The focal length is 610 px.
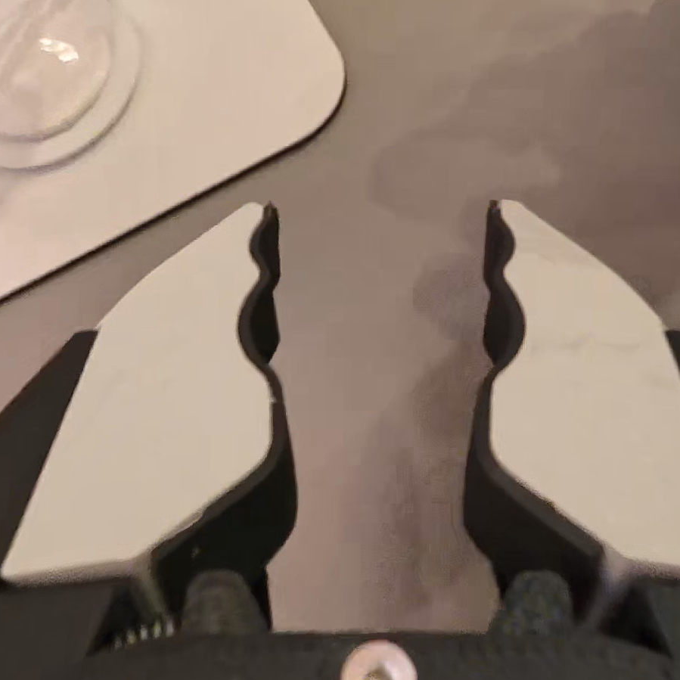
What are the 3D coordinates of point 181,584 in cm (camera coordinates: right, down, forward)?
(-1.6, 2.5, 7.0)

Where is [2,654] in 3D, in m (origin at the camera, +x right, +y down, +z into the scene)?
(-0.030, 0.027, 0.061)

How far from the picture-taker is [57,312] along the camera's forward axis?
9.26 inches

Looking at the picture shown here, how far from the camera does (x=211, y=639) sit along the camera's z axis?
0.057 meters

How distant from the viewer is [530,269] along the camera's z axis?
0.332 feet

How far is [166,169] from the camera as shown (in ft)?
0.773

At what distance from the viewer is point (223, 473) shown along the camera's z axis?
7.4 centimetres

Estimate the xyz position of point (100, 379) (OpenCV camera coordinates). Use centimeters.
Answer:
(-3.2, 0.4, 8.6)

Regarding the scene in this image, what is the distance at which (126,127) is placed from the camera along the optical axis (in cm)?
24.4

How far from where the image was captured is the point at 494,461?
0.073m

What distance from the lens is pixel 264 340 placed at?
0.107m

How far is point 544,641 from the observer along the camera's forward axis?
0.054m
